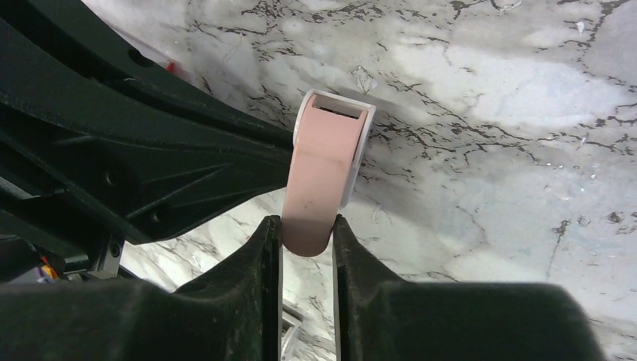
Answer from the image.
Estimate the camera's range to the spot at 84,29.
about 10.9 cm

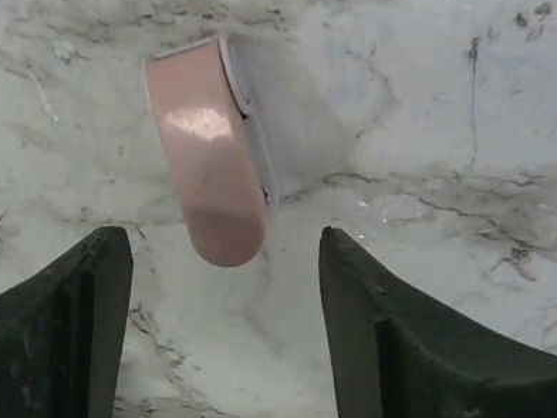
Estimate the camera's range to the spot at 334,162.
about 20.9 cm

